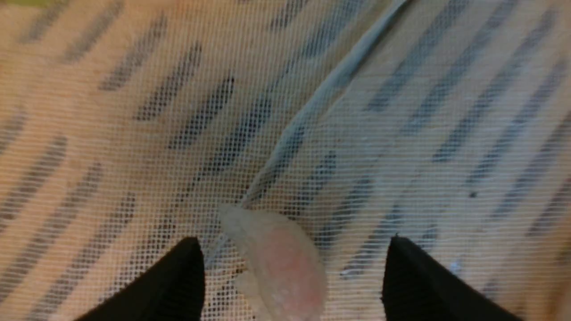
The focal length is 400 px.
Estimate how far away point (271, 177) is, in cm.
13.5
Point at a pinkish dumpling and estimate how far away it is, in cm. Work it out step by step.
Position in the image: (281, 262)
Endpoints: (245, 269), (318, 252)
Apparent size = sqrt((318 - 245)^2 + (269 - 252)^2) = 75 px
True size ≈ 2.4 cm
Depth = focal length * true size / apparent size = 400 * 2.4 / 75 = 12.8 cm
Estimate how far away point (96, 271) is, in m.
0.130
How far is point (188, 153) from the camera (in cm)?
13.3
